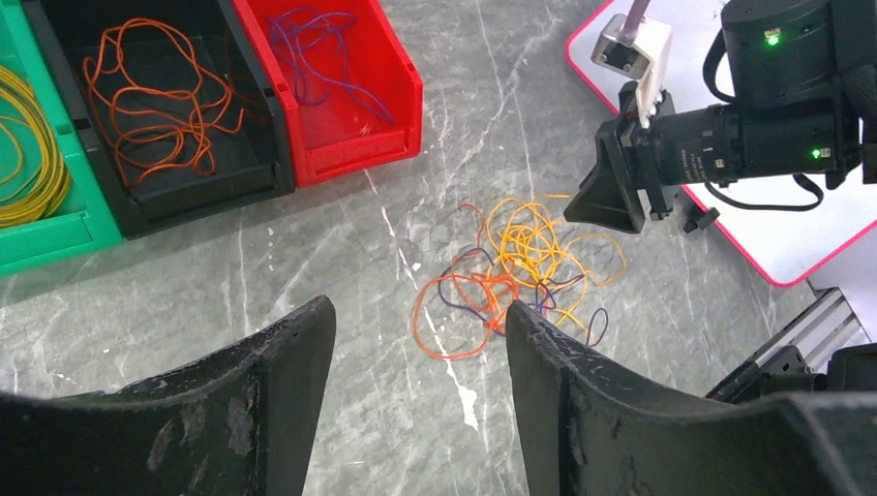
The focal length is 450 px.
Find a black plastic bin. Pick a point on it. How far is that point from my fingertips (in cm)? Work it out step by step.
Where the fingertips would meet: pixel (419, 303), depth ~ 14.9 cm
Black plastic bin: pixel (178, 195), depth ~ 30.4 cm
Forward = object depth - fingertip depth = 30.4 - 14.9 = 15.5 cm
Right of the fingertips ~ -17.2 cm
Down from the fingertips ~ -5.5 cm
Distance = sqrt(forward**2 + right**2 + down**2) = sqrt(15.5**2 + (-17.2)**2 + (-5.5)**2) = 23.8 cm
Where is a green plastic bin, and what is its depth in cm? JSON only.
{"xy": [78, 231], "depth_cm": 27.5}
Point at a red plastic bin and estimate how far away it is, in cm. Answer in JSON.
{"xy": [360, 144], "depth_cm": 37.1}
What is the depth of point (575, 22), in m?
0.623
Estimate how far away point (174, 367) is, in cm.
30.9
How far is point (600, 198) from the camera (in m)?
0.392
